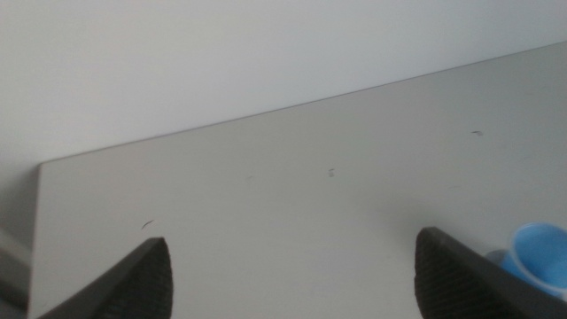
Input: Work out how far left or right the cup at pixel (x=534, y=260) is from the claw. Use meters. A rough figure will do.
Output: right 0.26 meters
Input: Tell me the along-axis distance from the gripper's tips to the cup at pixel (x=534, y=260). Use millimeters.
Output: 255 millimeters
